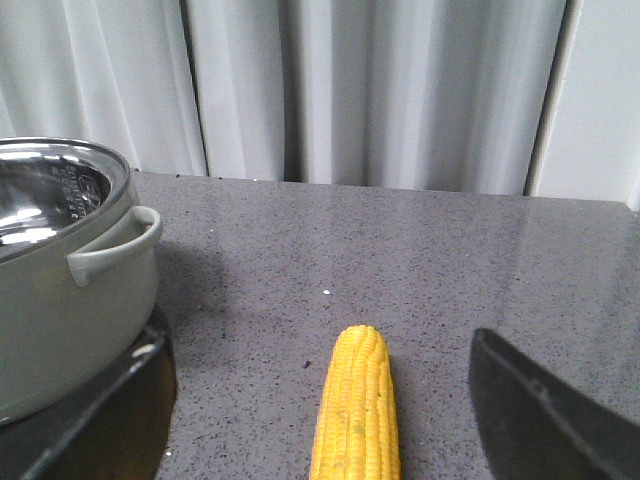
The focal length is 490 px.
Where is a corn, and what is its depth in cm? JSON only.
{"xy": [356, 429], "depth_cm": 28.3}
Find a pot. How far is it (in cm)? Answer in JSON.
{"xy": [78, 274], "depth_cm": 31.3}
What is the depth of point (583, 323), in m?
0.437
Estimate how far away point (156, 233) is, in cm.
33.8
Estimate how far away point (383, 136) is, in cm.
69.4
